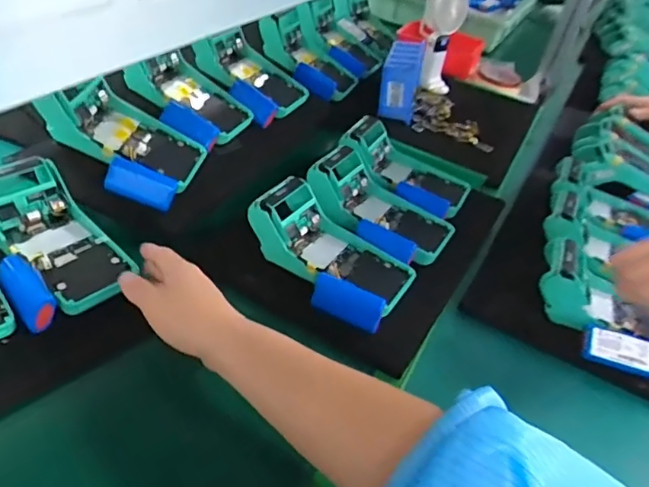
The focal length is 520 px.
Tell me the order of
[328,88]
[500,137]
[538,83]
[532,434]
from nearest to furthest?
[532,434] < [328,88] < [500,137] < [538,83]

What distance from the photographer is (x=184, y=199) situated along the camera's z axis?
22.38 inches

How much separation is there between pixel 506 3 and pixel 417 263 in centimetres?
109.5

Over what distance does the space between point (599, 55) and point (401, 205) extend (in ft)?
3.227

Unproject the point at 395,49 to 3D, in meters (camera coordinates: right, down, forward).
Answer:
(0.116, -0.316, 0.846)

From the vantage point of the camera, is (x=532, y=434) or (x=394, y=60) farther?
(x=394, y=60)

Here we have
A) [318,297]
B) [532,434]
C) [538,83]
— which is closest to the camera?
[532,434]

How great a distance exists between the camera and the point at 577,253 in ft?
1.812

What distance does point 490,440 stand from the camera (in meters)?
0.266

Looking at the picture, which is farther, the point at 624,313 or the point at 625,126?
the point at 625,126

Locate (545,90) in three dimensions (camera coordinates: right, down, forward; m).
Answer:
(0.421, -0.292, 0.988)

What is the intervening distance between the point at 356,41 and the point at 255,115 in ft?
1.092

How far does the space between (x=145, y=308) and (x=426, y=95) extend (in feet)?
2.227

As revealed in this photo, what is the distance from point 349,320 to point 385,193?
0.690 feet

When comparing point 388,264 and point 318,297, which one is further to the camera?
point 388,264

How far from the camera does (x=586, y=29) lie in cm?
132.1

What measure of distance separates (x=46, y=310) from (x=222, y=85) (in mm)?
391

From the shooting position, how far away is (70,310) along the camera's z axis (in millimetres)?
449

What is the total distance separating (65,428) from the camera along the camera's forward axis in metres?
0.406

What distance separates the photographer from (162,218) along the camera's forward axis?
54.1 centimetres

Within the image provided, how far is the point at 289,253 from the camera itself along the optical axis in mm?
519

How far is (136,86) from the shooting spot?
0.628m

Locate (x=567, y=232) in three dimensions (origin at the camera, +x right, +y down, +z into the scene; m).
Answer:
(0.285, -0.013, 0.608)
